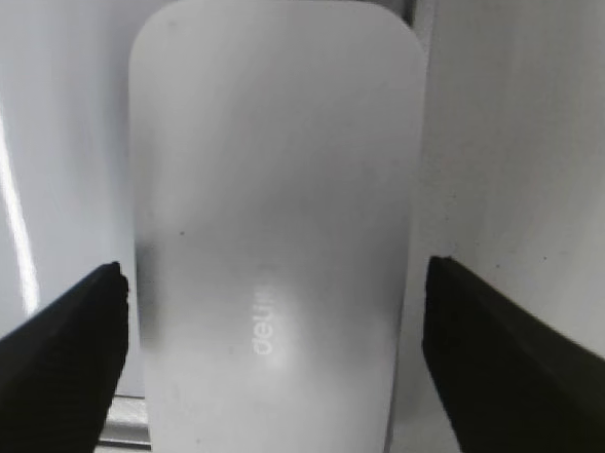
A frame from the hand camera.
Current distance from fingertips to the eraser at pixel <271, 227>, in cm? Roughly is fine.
2 centimetres
